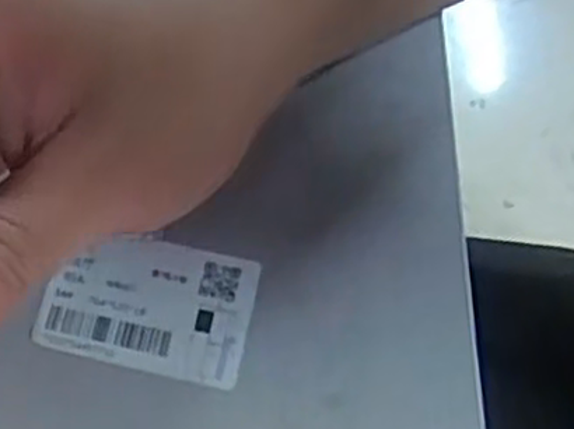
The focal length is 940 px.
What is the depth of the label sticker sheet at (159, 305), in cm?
27.3
